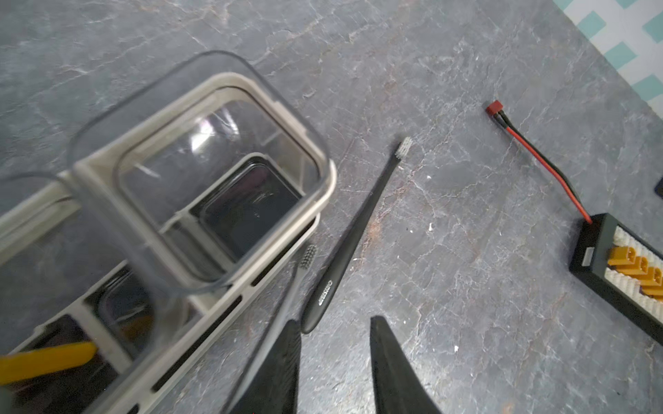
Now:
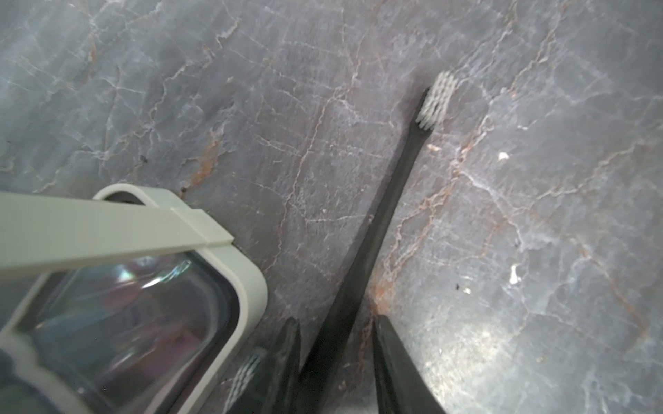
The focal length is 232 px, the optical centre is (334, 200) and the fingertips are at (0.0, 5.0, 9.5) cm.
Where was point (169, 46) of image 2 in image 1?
[278, 93]
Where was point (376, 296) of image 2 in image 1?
[371, 229]
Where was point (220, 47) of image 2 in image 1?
[304, 101]
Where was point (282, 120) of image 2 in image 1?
[333, 141]
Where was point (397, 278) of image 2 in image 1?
[381, 222]
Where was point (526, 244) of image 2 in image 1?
[436, 215]
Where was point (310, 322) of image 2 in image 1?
[338, 237]
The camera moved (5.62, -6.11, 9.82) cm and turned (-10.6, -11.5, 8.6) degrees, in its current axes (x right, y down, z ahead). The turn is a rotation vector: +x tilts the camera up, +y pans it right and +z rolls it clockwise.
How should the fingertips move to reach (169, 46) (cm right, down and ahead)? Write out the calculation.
Match in image 1: (278, 93)
Lens distortion: small
With the camera's turn undone = (278, 93) rotated by (10.6, 11.5, -8.6) degrees = (303, 48)
Shift in x = 303 - 169 = 134 px
Pixels from centre = 303 - 334 = -31 px
Depth = (focal length × move right - pixels from centre × move ahead) / shift = (232 × 5.62 - (-31) × 9.82) / 134 = (1303.84 - (-304.42)) / 134 = 1608.26 / 134 = 12.0 cm
Right of the camera ≈ -8.6 cm
Down from the camera ≈ -7.6 cm
From the fingertips = (right, down, depth) - fingertips = (-8.6, -7.6, 12.0) - (0.0, 5.0, 9.5) = (-8.6, -12.6, 2.5) cm
Between the fingers? no
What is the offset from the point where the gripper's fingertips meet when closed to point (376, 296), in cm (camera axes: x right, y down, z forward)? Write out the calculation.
Match in image 1: (371, 229)
Lens distortion: small
With the camera's turn undone = (371, 229) rotated by (10.6, 11.5, -8.6) degrees = (422, 177)
Shift in y = 177 - 296 = -119 px
Pixels from centre = 177 - 200 = -23 px
Depth = (focal length × move down - pixels from centre × move ahead) / shift = (232 × (-6.11) - (-23) × 9.82) / (-119) = (-1417.52 - (-225.86)) / (-119) = -1191.66 / (-119) = 10.0 cm
Right of the camera ≈ 1.8 cm
Down from the camera ≈ 3.9 cm
From the fingertips = (right, down, depth) - fingertips = (1.8, 3.9, 10.0) - (0.0, 5.0, 9.5) = (1.8, -1.1, 0.5) cm
Between the fingers? maybe
